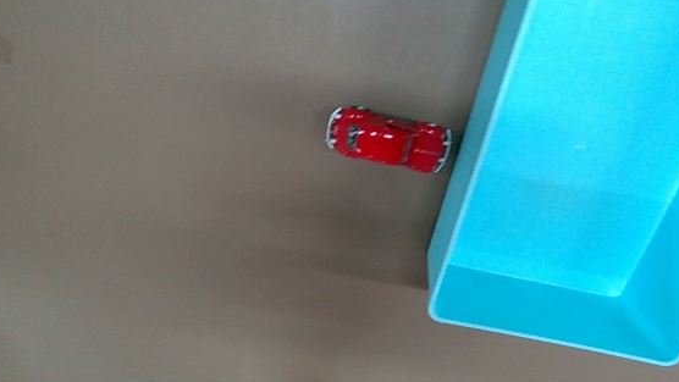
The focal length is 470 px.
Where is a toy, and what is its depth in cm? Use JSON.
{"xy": [388, 139], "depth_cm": 42.1}
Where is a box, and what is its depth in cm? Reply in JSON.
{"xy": [663, 267], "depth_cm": 46.3}
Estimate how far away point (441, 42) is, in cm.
42.1
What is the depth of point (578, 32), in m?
0.413
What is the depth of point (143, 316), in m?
0.563
